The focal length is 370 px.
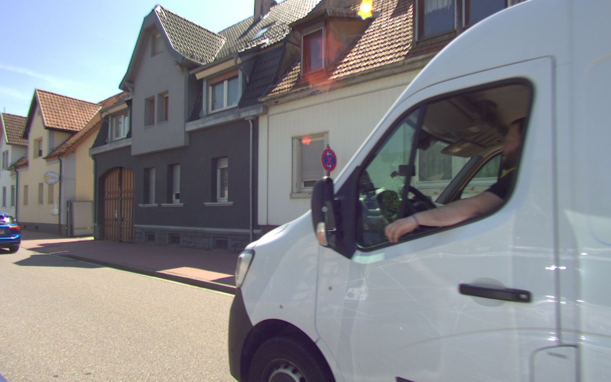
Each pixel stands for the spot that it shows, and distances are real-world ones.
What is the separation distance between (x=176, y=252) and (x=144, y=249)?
6.69ft

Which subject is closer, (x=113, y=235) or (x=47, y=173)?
(x=113, y=235)

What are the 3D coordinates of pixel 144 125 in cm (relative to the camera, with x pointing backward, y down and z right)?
(-1509, -266, -675)

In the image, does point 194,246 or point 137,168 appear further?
point 137,168

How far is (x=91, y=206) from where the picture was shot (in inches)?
845

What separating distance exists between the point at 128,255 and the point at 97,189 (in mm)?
12781

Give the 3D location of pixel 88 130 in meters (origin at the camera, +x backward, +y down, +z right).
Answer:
(-21.87, -3.55, -13.27)

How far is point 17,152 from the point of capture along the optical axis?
91.8 feet

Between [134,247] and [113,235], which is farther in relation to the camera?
[113,235]

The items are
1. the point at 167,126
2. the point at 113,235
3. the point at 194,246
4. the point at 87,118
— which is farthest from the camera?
the point at 87,118

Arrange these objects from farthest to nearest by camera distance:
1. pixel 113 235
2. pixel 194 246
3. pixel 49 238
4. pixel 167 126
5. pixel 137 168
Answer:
pixel 49 238
pixel 113 235
pixel 137 168
pixel 167 126
pixel 194 246

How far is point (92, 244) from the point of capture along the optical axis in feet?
53.9

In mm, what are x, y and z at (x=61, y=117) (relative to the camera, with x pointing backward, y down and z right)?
(-23504, -4688, -16101)

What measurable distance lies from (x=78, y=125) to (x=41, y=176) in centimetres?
398

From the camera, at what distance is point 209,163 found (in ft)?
41.7

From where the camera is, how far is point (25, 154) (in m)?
28.4

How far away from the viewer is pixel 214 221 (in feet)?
40.6

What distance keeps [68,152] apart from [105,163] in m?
4.98

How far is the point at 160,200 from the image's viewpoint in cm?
1457

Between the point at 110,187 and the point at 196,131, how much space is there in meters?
7.67

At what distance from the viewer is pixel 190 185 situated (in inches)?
524

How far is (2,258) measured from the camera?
11627 mm

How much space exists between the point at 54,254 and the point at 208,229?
6087 mm
